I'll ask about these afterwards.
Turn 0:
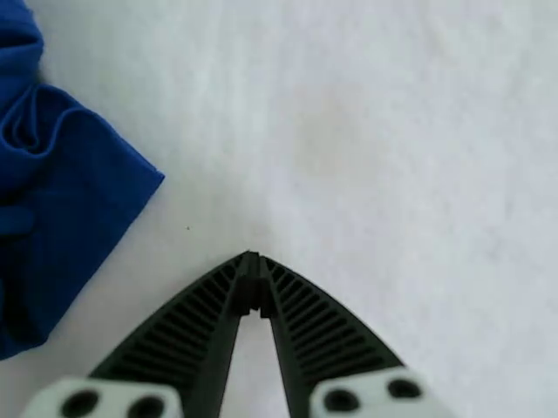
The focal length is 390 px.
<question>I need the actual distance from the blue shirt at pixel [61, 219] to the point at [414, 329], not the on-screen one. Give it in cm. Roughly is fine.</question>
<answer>roughly 12 centimeters</answer>
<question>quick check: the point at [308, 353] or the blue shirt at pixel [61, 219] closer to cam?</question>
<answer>the point at [308, 353]</answer>
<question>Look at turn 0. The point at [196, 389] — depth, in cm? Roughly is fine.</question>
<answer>roughly 8 centimeters</answer>
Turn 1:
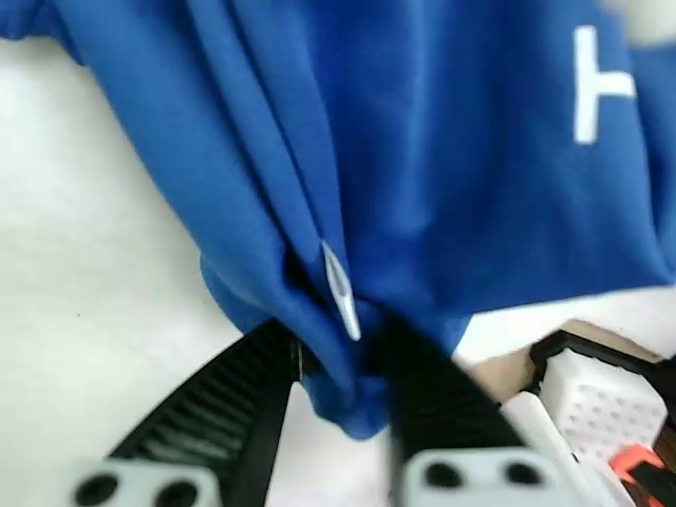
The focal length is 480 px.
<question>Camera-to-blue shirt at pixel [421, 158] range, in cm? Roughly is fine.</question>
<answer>roughly 13 centimeters</answer>
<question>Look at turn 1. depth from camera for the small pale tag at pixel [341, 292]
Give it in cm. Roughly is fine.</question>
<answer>roughly 12 centimeters</answer>
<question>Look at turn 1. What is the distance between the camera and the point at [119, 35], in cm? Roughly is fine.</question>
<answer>roughly 11 centimeters</answer>
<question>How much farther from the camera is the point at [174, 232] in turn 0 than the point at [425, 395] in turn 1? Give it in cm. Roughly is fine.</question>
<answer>3 centimeters</answer>
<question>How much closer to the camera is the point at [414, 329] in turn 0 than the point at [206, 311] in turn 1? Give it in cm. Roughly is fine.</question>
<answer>5 centimeters</answer>
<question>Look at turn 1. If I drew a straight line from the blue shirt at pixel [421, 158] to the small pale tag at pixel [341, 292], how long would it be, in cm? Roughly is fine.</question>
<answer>roughly 4 centimeters</answer>
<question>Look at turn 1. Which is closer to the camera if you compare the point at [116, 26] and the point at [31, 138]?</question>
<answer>the point at [116, 26]</answer>
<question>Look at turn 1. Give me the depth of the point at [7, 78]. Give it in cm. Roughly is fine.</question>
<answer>roughly 13 centimeters</answer>
